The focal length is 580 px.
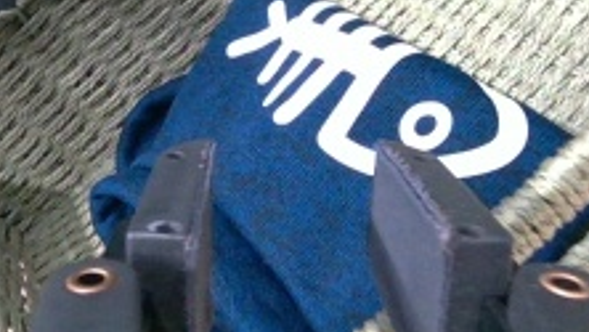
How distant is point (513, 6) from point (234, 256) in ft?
0.608

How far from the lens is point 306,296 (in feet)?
0.722

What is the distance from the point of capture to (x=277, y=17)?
29.3 centimetres

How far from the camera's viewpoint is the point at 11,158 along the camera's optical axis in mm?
332

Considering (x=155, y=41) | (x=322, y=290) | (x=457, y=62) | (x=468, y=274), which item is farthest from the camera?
(x=155, y=41)

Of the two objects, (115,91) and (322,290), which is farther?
(115,91)

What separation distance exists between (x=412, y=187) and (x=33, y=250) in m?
0.331

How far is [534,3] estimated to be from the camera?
291 mm

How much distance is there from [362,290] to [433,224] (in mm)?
141

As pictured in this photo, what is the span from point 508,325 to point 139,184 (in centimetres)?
21.6

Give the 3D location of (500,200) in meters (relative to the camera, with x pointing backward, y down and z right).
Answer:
(-0.208, 0.012, 0.070)

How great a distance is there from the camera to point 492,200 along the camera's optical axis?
20.8 centimetres

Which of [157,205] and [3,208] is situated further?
[3,208]

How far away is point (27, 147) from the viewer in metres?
0.334

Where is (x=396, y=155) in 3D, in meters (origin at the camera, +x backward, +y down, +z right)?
(-0.099, -0.002, 0.017)

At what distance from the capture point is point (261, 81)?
0.278 meters

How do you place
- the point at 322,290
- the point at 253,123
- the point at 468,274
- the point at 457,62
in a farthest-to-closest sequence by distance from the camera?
the point at 457,62 > the point at 253,123 > the point at 322,290 > the point at 468,274

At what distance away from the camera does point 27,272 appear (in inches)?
13.39

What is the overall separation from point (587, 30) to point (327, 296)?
17.1cm

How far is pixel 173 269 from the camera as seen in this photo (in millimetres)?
72

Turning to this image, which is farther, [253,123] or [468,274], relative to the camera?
[253,123]

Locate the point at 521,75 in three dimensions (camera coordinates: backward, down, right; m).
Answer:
(-0.275, -0.042, 0.103)

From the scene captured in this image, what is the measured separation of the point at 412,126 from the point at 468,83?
0.088ft
